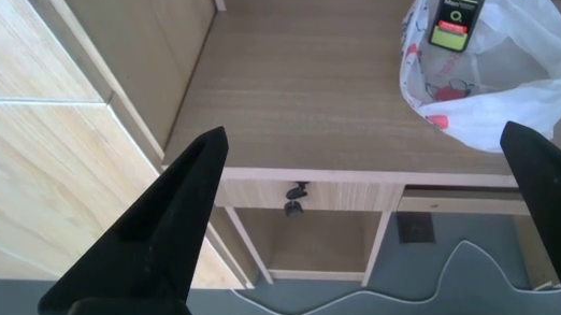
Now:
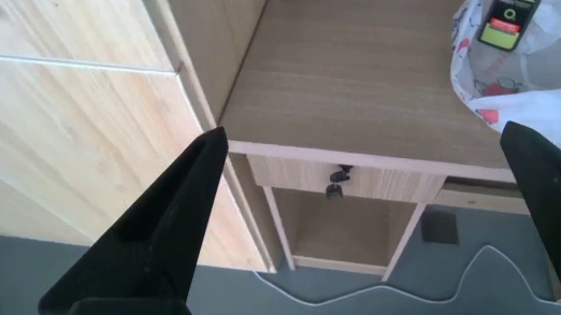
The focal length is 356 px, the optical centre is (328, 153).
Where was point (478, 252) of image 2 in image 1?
[455, 248]
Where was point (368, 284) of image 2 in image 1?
[348, 291]
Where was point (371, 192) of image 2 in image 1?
[333, 205]
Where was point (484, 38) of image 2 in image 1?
[434, 40]
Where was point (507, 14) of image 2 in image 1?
[454, 16]
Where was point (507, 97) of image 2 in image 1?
[455, 102]
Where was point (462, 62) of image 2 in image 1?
[411, 68]
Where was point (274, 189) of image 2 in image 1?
[237, 209]
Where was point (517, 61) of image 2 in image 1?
[468, 62]
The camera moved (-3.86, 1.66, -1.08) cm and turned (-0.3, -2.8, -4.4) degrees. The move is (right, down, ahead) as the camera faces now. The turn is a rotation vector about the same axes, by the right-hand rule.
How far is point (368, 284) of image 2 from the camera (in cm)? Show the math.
Match in image 1: (348, 291)
Lens distortion: small
With the camera's turn undone = (348, 291) rotated by (0.3, 2.8, 4.4) degrees = (355, 291)
Shift in x = 355 − 368 = -13 px
Pixels from centre = 355 − 328 = 27 px
Depth = (focal length × move right − pixels from centre × move ahead) / shift = (356 × (-3.86) − 27 × (-1.08)) / (-13) = (-1374.16 − (-29.16)) / (-13) = -1345 / (-13) = 103.5 cm
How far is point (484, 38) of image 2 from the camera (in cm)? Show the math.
Match in image 1: (434, 40)
Lens distortion: small
With the camera's turn undone = (434, 40) rotated by (0.3, 2.8, 4.4) degrees = (462, 45)
Shift in x = 462 − 484 = -22 px
Pixels from centre = 462 − 328 = 134 px
Depth = (focal length × move right − pixels from centre × move ahead) / shift = (356 × (-3.86) − 134 × (-1.08)) / (-22) = (-1374.16 − (-144.72)) / (-22) = -1229.44 / (-22) = 55.9 cm
